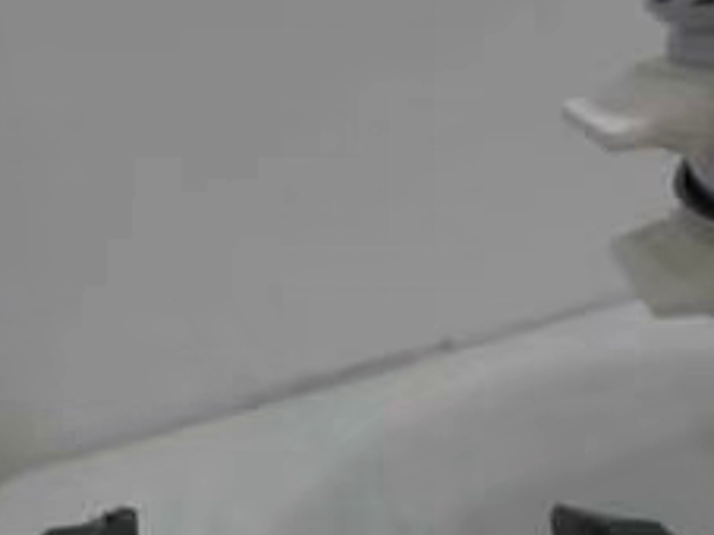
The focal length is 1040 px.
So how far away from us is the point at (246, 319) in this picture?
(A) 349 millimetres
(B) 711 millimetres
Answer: (B) 711 millimetres
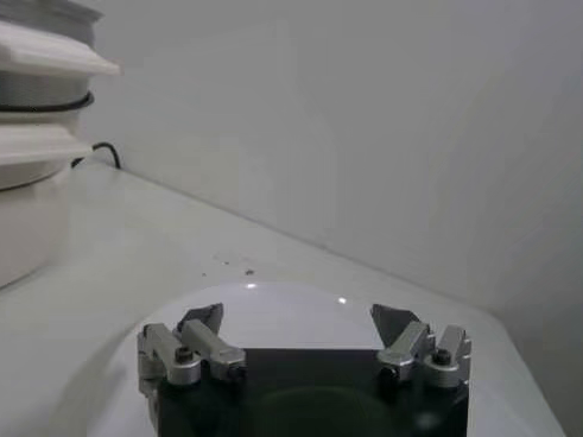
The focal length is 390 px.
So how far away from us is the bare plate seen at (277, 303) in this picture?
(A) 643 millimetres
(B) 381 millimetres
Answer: (B) 381 millimetres
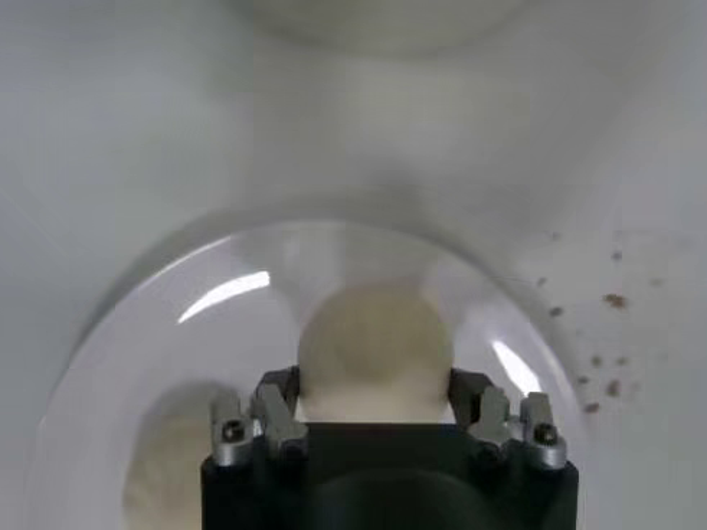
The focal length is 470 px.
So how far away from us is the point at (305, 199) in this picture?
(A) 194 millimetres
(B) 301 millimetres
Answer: (B) 301 millimetres
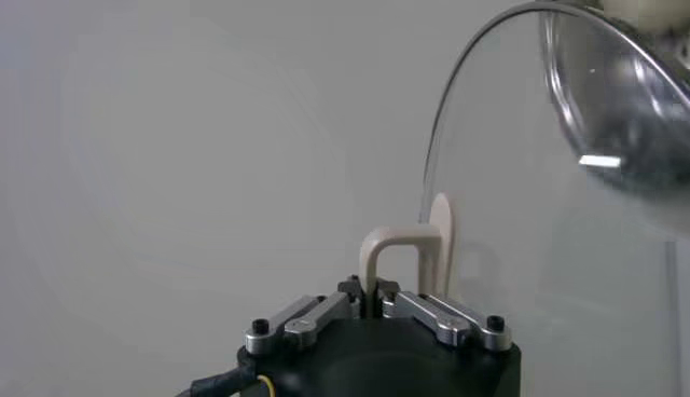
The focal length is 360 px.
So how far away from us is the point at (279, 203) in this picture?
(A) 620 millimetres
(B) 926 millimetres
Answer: (A) 620 millimetres
